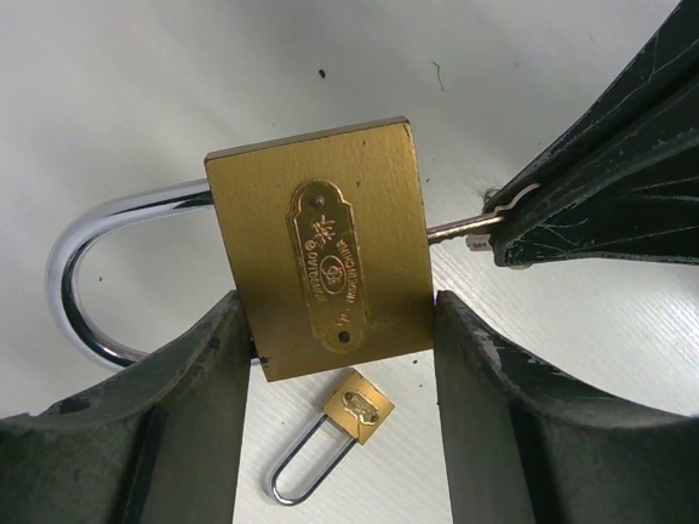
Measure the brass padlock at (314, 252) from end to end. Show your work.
Real span ≈ 4.9 cm
Endpoints: (231, 269), (425, 231)
Span in the image = sqrt((425 - 231)^2 + (269 - 231)^2) = 198 px
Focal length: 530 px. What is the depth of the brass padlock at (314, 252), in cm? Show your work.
Depth = focal length * real span / span in the image = 530 * 4.9 / 198 = 13.1 cm
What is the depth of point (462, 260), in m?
0.290
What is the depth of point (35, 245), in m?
0.235
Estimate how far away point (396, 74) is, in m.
0.283
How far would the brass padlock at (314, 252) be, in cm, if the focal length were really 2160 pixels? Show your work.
Depth = focal length * real span / span in the image = 2160 * 4.9 / 198 = 53.5 cm
